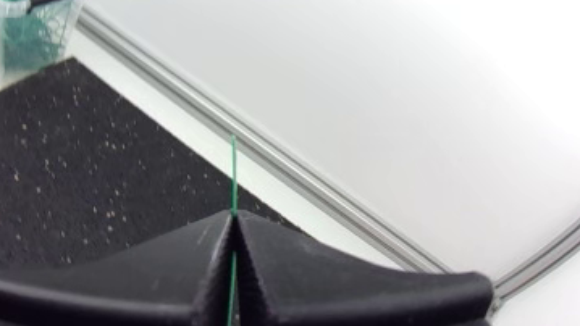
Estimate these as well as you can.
Prompt: Find the distance between the point at (296,8) and the camera.
1. 53 mm 2. 538 mm 3. 248 mm 4. 114 mm
Response: 2.

Prompt: Estimate the camera's range to the point at (317,91).
1. 1235 mm 2. 603 mm
Response: 2.

Prompt: Is the point at (314,196) less than 300 mm from the camera?
1. Yes 2. No
Response: 2.

